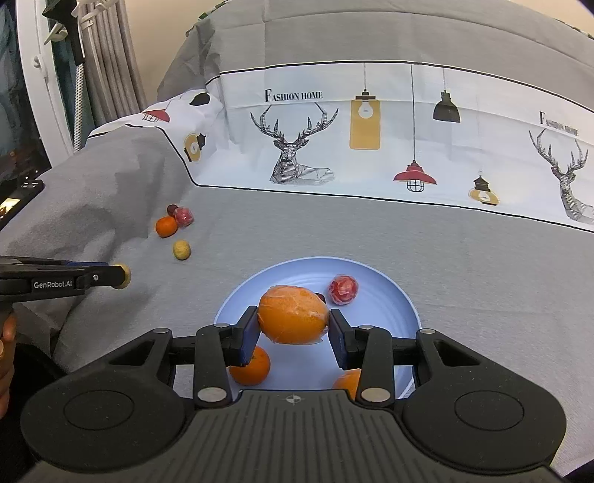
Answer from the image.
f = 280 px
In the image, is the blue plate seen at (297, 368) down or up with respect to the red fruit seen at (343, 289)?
Down.

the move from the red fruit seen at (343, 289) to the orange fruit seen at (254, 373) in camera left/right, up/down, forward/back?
Left by 8.2 cm, down by 6.4 cm and back by 5.7 cm.

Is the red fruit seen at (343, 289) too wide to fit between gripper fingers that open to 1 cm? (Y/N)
Y.

